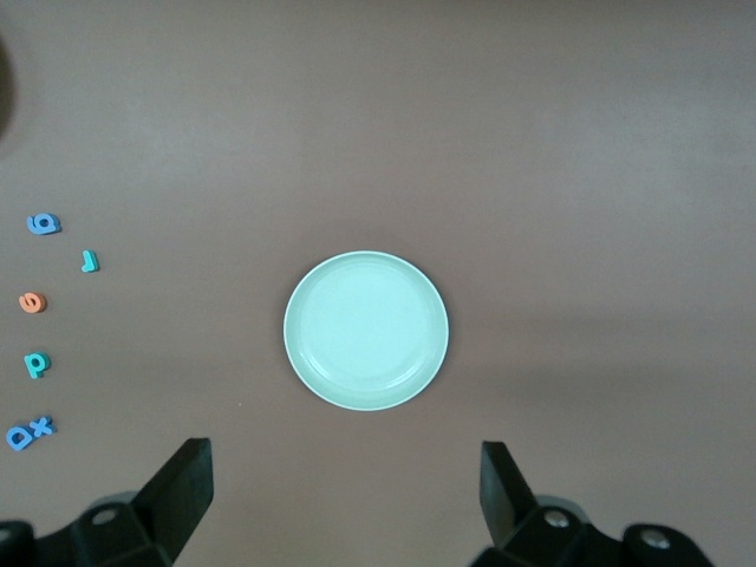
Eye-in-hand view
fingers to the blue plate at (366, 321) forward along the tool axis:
40.2 cm
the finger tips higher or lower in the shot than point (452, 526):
higher
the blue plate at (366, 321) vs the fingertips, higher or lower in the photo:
higher
